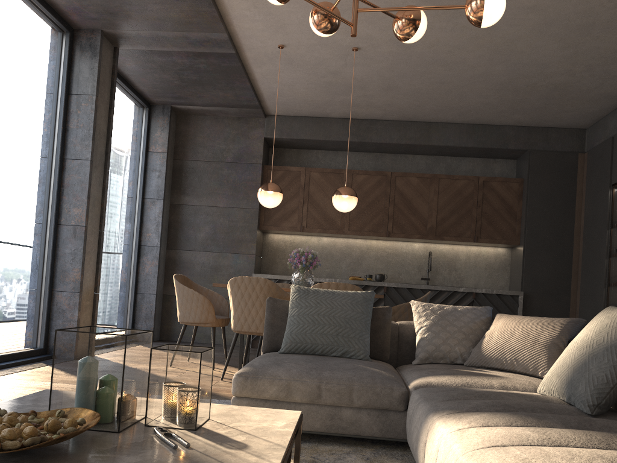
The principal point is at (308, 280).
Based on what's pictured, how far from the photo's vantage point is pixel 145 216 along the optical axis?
265 inches

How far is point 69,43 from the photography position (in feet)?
15.8

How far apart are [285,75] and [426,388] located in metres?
4.36

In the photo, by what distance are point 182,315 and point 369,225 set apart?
3.11 metres

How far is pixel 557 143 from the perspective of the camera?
6.71 metres

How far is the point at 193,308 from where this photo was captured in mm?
4737

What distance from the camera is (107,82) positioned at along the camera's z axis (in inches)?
201

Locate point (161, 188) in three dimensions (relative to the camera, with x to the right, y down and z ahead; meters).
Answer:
(-1.86, -1.16, 6.73)

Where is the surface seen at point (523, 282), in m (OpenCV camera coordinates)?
(2.70, 0.03, 6.67)

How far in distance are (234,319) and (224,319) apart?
2.21ft

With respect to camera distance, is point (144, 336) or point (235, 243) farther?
point (235, 243)

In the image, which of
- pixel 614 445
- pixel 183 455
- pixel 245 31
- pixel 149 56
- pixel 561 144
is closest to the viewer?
pixel 183 455

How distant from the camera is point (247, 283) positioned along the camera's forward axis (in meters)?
4.13

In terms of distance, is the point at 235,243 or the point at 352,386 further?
the point at 235,243

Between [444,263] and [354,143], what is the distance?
2.02 m

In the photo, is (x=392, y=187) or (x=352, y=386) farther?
(x=392, y=187)

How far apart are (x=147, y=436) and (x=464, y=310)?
7.64ft

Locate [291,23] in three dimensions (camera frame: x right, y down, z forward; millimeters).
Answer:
(-148, -2221, 4599)

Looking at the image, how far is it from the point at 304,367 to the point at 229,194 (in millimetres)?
4759

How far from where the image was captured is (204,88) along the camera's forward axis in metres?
6.10

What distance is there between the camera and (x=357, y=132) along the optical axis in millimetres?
6903

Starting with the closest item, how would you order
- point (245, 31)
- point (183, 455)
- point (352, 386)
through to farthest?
1. point (183, 455)
2. point (352, 386)
3. point (245, 31)

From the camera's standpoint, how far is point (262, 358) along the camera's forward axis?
2.85 m
